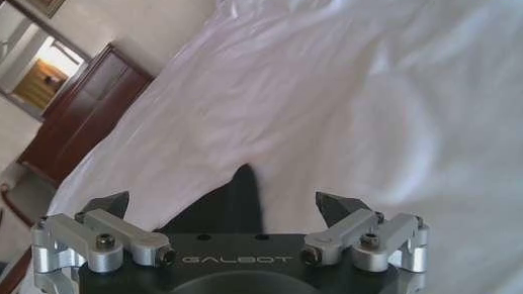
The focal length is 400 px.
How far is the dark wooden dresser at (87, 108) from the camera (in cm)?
305.6
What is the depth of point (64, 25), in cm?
326.5
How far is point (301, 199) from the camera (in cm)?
32.2
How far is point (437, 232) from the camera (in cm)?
21.5
